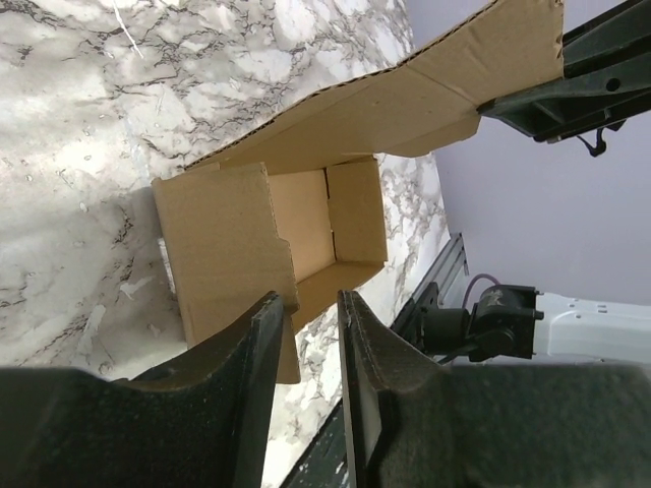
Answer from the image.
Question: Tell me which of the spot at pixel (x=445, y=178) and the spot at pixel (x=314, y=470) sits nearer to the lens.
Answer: The spot at pixel (x=314, y=470).

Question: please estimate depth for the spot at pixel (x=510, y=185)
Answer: About 717 mm.

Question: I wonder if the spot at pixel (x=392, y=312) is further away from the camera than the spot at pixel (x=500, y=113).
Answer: Yes.

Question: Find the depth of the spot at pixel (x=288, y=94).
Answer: About 332 mm.

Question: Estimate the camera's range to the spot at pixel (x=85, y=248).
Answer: About 181 mm.

